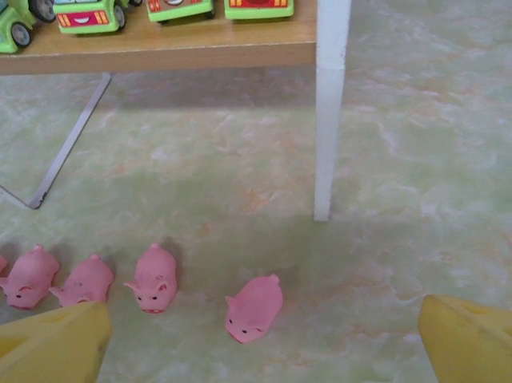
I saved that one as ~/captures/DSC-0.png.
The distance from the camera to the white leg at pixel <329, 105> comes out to 15cm.
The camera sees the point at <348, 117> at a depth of 32cm.
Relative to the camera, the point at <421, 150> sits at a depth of 29cm.
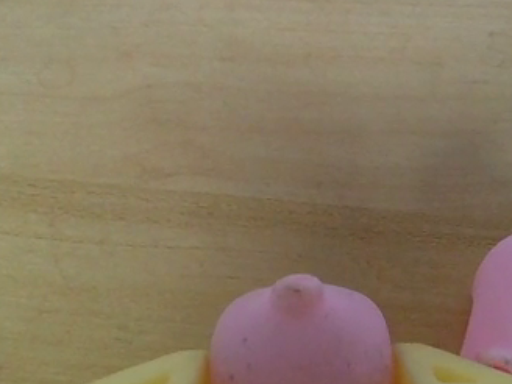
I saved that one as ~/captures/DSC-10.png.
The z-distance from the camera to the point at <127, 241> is 14cm.
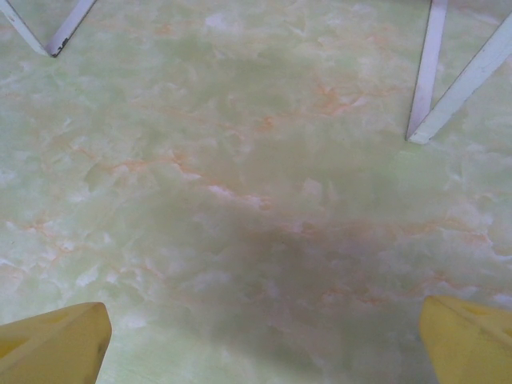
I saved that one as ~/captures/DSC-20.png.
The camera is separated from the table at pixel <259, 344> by 17cm.
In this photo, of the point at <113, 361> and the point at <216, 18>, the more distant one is the point at <216, 18>.
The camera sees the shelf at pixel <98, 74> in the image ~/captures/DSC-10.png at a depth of 16cm.
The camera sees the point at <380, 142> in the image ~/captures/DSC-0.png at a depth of 30cm.
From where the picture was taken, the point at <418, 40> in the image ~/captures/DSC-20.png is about 24cm away.
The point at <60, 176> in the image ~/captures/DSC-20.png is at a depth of 21cm.
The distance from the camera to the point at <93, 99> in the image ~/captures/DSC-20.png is 23cm.
